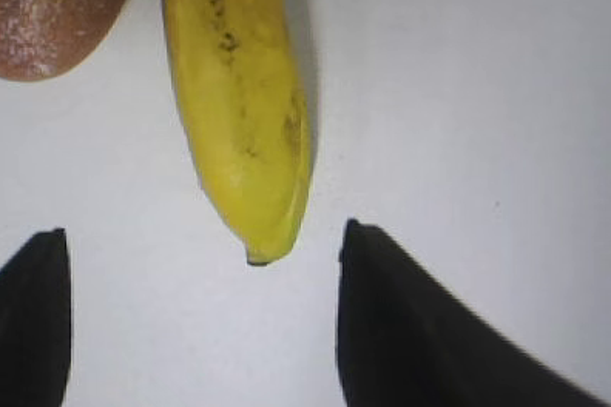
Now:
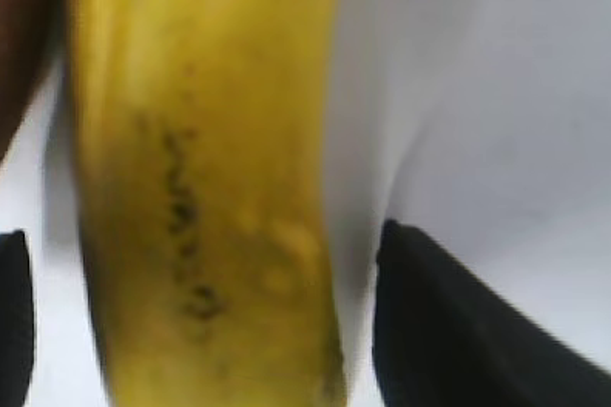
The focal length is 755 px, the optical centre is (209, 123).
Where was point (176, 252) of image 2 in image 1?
[214, 14]
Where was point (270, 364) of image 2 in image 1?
[263, 75]
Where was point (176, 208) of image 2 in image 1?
out of view
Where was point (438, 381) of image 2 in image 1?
on the gripper
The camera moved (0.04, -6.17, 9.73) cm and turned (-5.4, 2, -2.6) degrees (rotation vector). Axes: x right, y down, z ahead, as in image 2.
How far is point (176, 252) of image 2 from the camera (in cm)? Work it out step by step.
Match in image 1: (214, 14)
Lens distortion: small
Corrected for the turn = (214, 14) rotated by (5.4, -2, 2.6) degrees = (194, -60)
Disparity in y = -60 - 252 = -312 px
Pixels from centre = -60 - 123 = -183 px
Depth = (focal length * move down - pixels from centre * move ahead) / disparity = (755 * (-6.17) - (-183) * 9.73) / (-312) = (-4658.35 - (-1780.59)) / (-312) = -2877.76 / (-312) = 9.2 cm
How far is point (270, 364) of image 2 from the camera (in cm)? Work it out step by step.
Match in image 1: (263, 75)
Lens distortion: small
Corrected for the turn = (263, 75) rotated by (5.4, -2, 2.6) degrees = (241, 5)
Disparity in y = 5 - 364 = -359 px
Pixels from centre = 5 - 123 = -118 px
Depth = (focal length * move down - pixels from centre * move ahead) / disparity = (755 * (-6.17) - (-118) * 9.73) / (-359) = (-4658.35 - (-1148.14)) / (-359) = -3510.21 / (-359) = 9.8 cm
